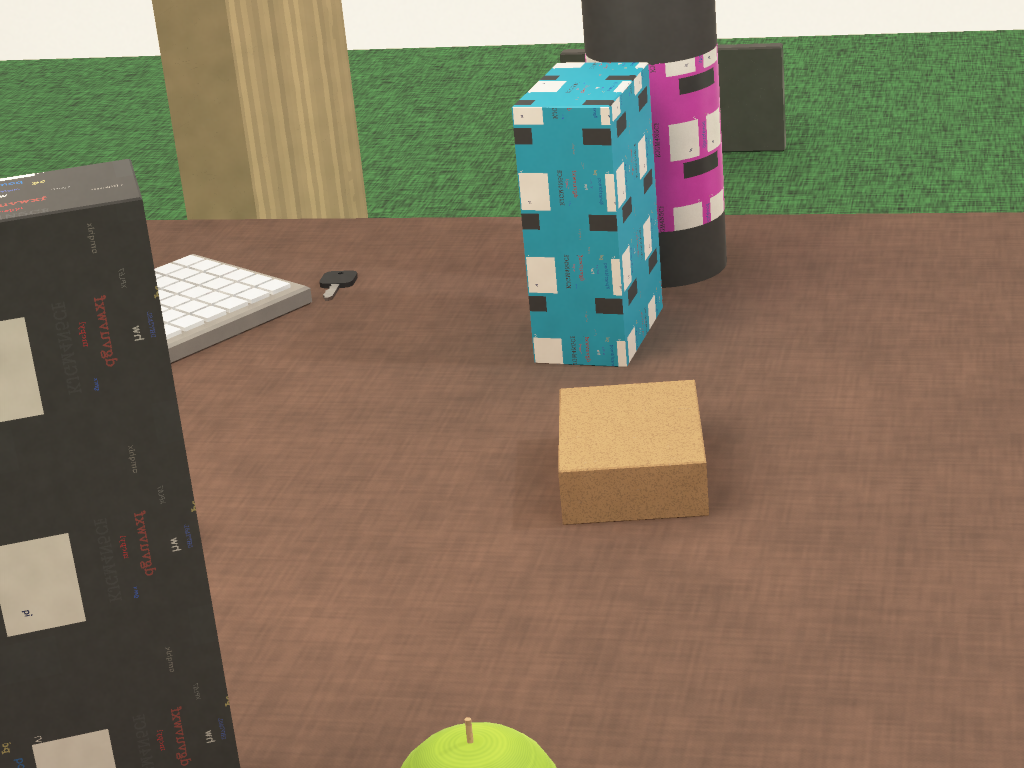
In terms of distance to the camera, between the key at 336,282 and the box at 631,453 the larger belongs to the key.
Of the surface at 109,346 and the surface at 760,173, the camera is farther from the surface at 760,173.
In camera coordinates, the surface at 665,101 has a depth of 126.6 cm.
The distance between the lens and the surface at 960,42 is 522.9 cm.
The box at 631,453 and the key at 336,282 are 41.4 cm apart.
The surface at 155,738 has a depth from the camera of 77.1 cm.
